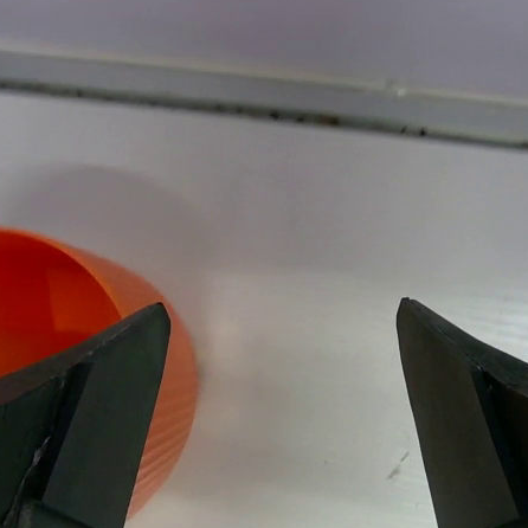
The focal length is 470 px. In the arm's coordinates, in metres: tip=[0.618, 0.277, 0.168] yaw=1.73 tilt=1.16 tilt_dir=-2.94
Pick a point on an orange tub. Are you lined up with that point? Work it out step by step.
Orange tub: at (7, 298)
Going straight down, the gripper lands at: (311, 346)
Gap right in the image ≈ -0.150 m
Gap up in the image ≈ 0.021 m
Image right, in the arm's axes = (cos(yaw), sin(yaw)) = (cos(1.73), sin(1.73)) = (-0.159, 0.987)
Image up, in the arm's axes = (-sin(yaw), cos(yaw)) = (-0.987, -0.159)
Move = gap right * image right + gap up * image up = -0.150 * (-0.159, 0.987) + 0.021 * (-0.987, -0.159) = (0.003, -0.151) m
Target = tip + move = (0.618, 0.277) + (0.003, -0.151) = (0.621, 0.126) m
Distance to move = sqrt(0.003^2 + (-0.151)^2) = 0.151 m
Lined up (within 0.02 m)? 0.151 >= 0.02, so no
